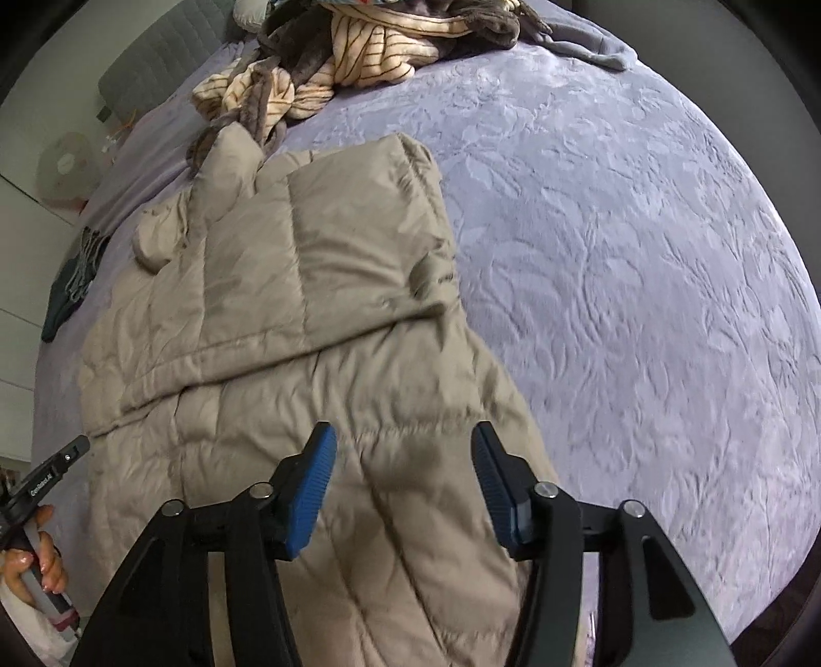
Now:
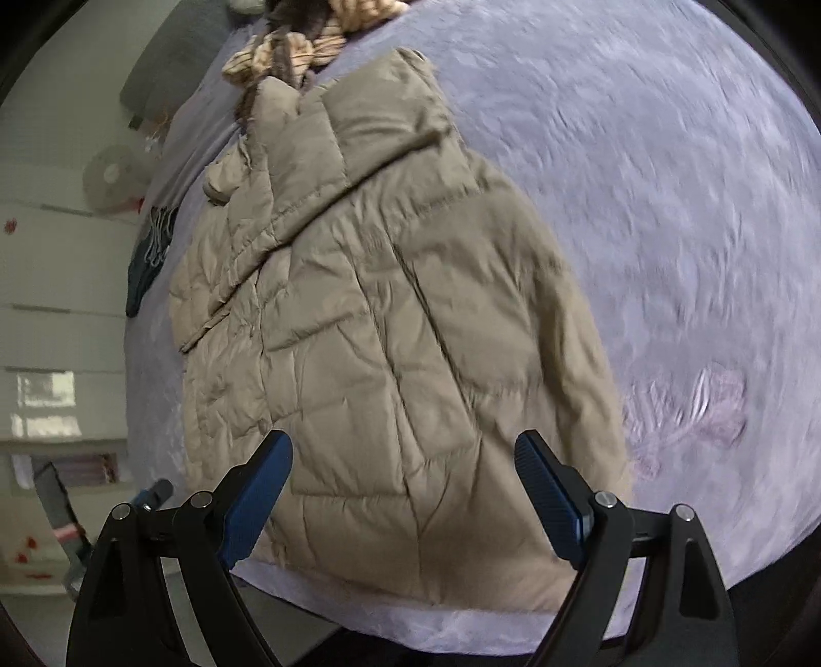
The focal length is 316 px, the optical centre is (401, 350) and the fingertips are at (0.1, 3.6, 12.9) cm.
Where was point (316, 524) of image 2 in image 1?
out of view
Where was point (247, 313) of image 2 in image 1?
[164, 444]
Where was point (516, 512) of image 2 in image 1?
out of view
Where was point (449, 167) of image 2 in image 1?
[452, 372]
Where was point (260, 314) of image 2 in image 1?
[181, 458]
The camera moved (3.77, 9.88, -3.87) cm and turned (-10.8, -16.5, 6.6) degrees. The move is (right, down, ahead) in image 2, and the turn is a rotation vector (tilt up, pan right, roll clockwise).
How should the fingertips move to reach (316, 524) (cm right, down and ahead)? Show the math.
In image 1: out of view, so can't triangulate
Depth by eye ≈ 20.4 cm
Right of the camera ≈ -6.3 cm
Down from the camera ≈ 13.0 cm
From the fingertips = (right, down, depth) - fingertips = (-6.3, 13.0, 20.4) - (0.1, 3.6, 12.9) = (-6.4, 9.4, 7.5) cm
Would closing now pinch that exact spot? no
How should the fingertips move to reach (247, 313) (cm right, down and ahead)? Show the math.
In image 1: (164, 444)
Lens distortion: too large to triangulate
Depth by eye ≈ 31.5 cm
Right of the camera ≈ -16.9 cm
Down from the camera ≈ -4.0 cm
From the fingertips = (right, down, depth) - fingertips = (-16.9, -4.0, 31.5) - (0.1, 3.6, 12.9) = (-17.0, -7.6, 18.6) cm
Would closing now pinch that exact spot? no
